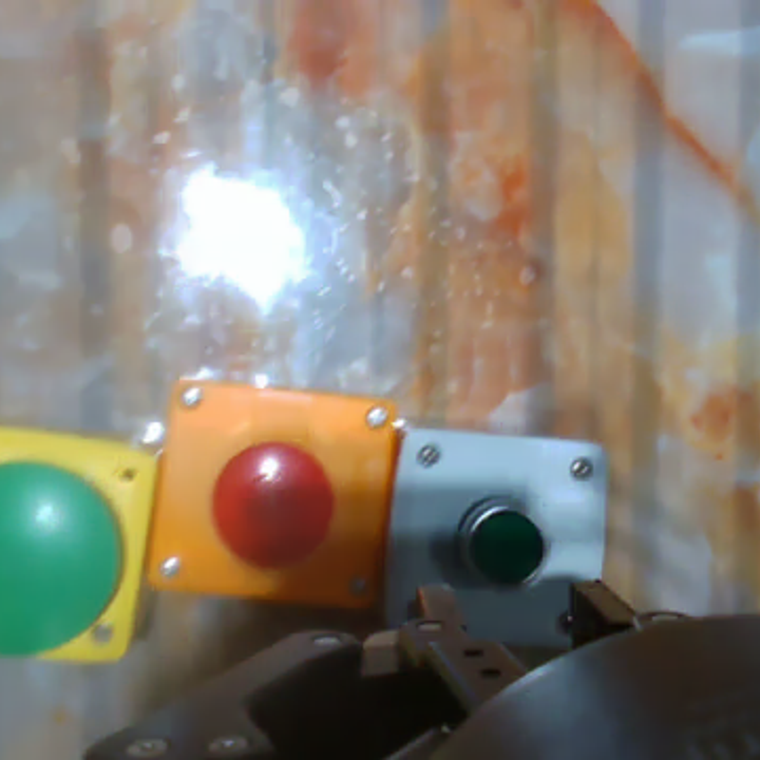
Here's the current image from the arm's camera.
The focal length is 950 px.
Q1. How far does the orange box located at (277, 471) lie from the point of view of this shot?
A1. 12.1 in.

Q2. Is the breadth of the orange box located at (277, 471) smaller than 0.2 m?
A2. Yep.

